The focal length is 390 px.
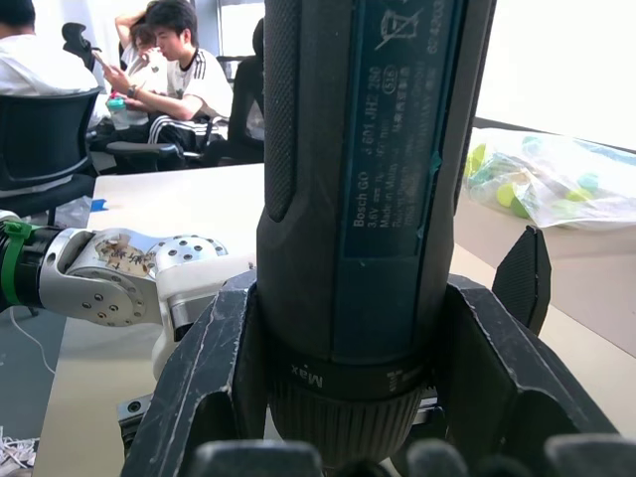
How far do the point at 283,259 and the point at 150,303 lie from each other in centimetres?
22.3

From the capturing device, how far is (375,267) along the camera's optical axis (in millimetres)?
63

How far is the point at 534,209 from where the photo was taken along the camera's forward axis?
0.492 m

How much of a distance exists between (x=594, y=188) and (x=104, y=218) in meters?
0.662

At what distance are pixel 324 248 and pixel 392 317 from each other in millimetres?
17

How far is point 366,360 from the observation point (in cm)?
7.0

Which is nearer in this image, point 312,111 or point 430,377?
point 312,111

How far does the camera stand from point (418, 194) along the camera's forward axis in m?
0.060

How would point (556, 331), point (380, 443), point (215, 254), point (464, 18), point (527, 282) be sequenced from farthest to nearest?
point (556, 331) > point (215, 254) > point (527, 282) > point (380, 443) > point (464, 18)

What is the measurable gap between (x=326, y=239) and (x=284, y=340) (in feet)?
0.075

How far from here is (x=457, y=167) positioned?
2.45 inches

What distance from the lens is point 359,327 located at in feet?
0.219

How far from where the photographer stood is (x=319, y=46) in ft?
0.182

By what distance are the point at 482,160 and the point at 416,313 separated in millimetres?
593

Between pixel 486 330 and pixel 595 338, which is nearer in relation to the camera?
pixel 486 330

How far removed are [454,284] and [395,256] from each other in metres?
0.021

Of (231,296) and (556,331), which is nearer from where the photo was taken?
(231,296)

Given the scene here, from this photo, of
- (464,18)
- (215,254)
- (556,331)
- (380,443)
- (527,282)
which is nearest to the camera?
(464,18)

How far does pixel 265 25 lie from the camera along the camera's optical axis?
0.062m

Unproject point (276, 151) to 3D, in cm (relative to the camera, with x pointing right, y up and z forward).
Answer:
(-0.7, 1.4, 6.3)

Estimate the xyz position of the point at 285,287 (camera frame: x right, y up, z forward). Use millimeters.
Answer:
(-6, -9, 68)

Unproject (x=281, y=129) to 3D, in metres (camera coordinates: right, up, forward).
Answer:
(-0.006, 0.017, 0.062)

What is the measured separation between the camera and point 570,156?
1.872 ft
